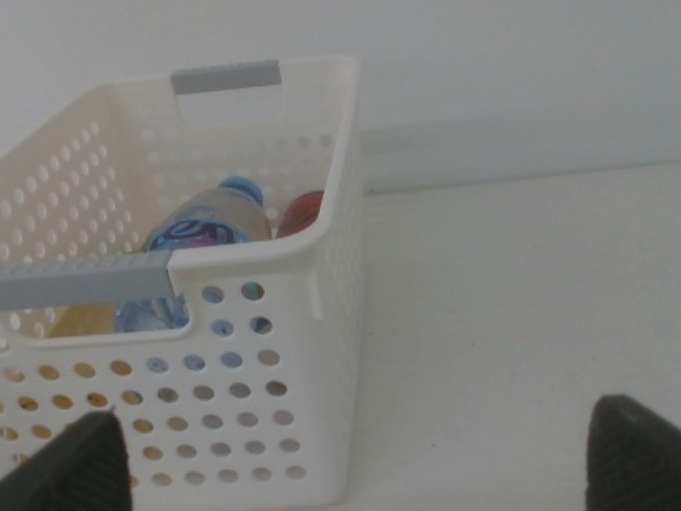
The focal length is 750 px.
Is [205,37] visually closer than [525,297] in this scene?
No

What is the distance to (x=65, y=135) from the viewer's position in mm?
447

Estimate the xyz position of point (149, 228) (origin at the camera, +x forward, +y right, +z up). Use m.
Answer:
(0.540, -0.137, 0.019)

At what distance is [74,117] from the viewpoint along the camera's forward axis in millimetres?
459

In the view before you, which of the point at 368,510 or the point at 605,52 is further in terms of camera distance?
the point at 605,52

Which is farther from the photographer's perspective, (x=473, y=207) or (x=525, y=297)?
(x=473, y=207)

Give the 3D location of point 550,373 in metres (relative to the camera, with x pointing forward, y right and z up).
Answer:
(0.407, 0.113, -0.064)

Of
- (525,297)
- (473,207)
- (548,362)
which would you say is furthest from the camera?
(473,207)

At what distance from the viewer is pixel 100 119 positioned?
1.613ft

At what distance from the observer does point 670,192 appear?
1.890 ft

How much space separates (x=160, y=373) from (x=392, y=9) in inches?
14.65

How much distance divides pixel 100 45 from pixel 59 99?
59mm

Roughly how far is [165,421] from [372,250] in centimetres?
28.1

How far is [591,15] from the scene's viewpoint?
56.0 centimetres

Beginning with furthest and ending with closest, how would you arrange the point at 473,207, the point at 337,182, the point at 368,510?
the point at 473,207 > the point at 368,510 > the point at 337,182

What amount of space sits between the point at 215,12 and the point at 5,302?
0.358m

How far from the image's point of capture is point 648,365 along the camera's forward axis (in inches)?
15.78

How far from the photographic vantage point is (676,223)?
1.741 ft

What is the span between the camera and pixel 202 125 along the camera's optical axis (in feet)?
1.656

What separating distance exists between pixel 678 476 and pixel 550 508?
253mm

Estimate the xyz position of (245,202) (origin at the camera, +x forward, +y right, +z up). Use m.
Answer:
(0.415, -0.052, 0.029)

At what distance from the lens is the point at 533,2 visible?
0.557 metres

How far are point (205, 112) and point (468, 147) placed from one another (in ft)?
0.721
